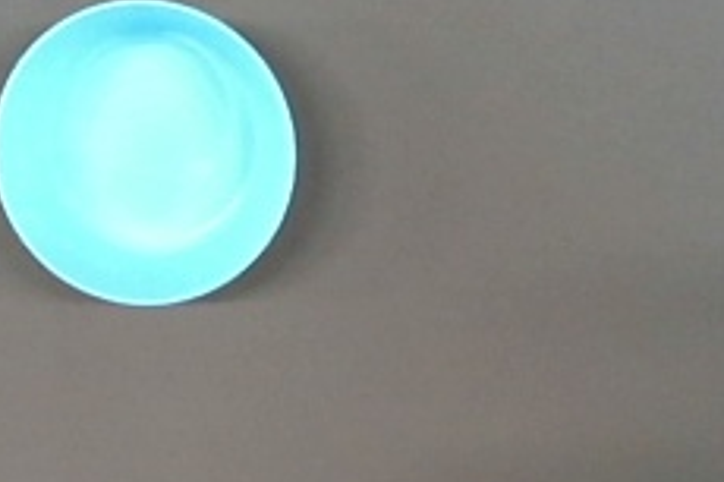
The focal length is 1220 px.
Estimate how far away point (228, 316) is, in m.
0.544
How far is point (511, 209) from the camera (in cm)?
52.6
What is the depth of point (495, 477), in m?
0.564
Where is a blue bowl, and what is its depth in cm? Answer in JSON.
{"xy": [146, 137], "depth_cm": 51.8}
